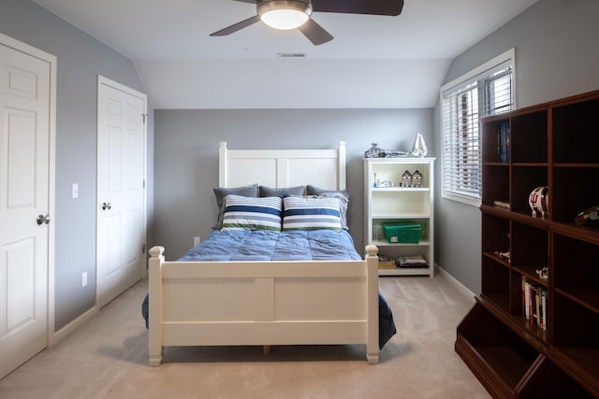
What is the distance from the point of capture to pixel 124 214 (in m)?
4.02

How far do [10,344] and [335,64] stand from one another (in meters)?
3.57

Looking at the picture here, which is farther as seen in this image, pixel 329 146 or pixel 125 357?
pixel 329 146

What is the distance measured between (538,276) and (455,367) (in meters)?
0.77

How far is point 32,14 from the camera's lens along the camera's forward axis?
2682mm

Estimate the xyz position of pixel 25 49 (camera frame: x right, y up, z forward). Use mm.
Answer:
(-1707, 940, 2588)

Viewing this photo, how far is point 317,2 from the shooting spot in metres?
2.21

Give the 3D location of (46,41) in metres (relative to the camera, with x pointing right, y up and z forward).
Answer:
(-1.72, 1.08, 2.82)

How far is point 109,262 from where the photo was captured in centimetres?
373

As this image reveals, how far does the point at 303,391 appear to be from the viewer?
221 centimetres

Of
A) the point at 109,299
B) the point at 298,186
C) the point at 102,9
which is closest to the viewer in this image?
the point at 102,9

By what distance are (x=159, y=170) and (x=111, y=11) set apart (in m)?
2.10

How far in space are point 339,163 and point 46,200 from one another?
9.41 feet

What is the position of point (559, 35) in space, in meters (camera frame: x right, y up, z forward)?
(1.60, 1.01, 2.55)

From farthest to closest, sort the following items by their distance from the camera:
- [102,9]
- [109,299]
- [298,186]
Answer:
[298,186] → [109,299] → [102,9]

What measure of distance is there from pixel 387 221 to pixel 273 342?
2.63m

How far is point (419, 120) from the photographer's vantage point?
15.6 ft

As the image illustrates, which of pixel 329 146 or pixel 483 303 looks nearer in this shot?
pixel 483 303

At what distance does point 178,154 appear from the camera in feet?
15.6

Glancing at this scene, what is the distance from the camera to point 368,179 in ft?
14.8

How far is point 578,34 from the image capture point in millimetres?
2381

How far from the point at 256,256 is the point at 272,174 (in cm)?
193

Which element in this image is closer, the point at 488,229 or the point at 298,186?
the point at 488,229
